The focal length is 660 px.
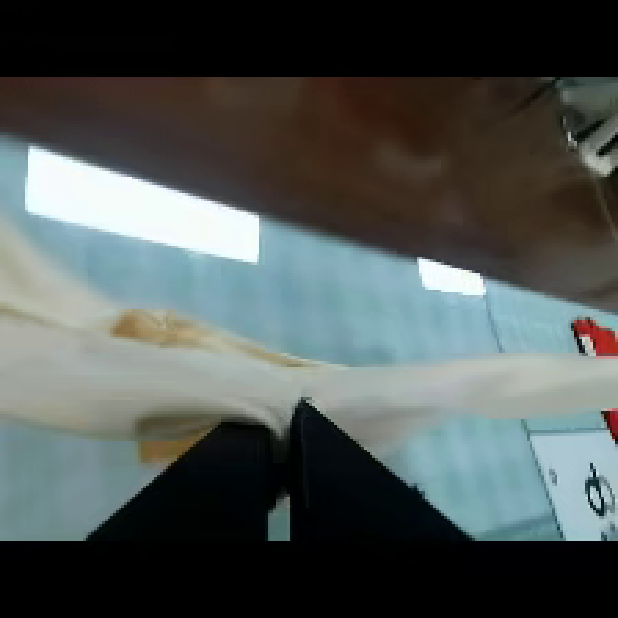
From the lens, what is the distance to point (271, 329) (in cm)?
70.4

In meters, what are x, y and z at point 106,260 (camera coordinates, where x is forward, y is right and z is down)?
(0.594, -0.163, -0.053)

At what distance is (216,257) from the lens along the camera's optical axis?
685mm

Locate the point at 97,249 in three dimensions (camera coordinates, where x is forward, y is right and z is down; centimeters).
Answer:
(59.1, -16.9, -6.3)

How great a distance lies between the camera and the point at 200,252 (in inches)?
26.48

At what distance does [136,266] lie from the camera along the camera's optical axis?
0.615m

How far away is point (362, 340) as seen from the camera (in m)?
0.793

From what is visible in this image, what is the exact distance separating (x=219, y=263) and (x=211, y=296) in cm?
4.1

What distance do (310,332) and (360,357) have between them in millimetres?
74

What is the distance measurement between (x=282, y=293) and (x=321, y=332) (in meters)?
0.064

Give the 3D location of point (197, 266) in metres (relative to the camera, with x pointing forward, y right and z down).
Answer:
(0.664, -0.091, -0.054)

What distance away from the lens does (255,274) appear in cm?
71.5

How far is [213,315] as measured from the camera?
0.658 metres

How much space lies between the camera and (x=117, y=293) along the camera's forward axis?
590mm

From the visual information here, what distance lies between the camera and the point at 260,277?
718mm
